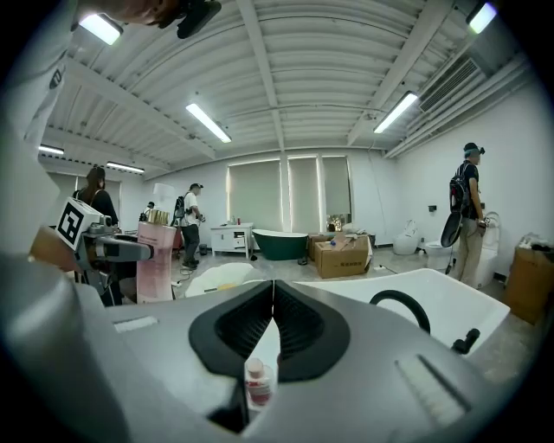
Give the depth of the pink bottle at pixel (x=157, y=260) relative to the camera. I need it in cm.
Around 17.0 centimetres.
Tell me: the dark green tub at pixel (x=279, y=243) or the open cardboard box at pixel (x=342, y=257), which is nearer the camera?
the open cardboard box
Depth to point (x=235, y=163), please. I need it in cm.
Estimated at 337.8 centimetres.
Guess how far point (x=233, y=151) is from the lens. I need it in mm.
It's 3089 millimetres away.
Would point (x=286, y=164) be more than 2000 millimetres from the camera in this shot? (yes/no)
yes
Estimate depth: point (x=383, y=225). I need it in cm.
It's 274.1 centimetres away.
